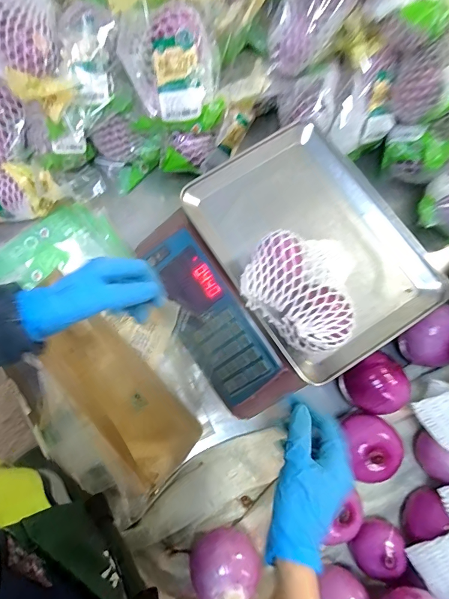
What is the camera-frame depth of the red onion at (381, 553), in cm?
48.3
